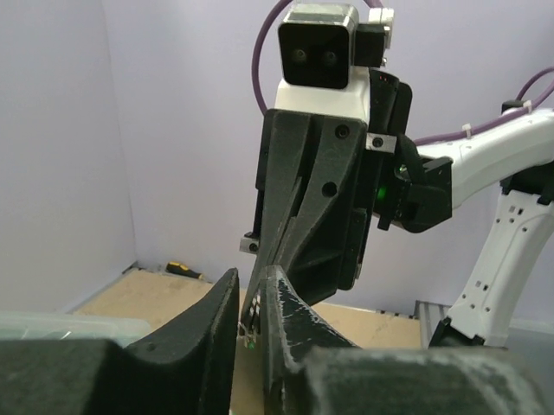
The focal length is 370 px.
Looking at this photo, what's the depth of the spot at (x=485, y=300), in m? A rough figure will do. 0.47 metres
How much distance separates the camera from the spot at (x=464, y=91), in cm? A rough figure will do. 68 centimetres
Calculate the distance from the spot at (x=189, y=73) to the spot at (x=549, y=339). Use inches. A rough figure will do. 36 inches
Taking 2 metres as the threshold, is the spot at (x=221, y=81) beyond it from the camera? no
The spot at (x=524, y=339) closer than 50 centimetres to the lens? no
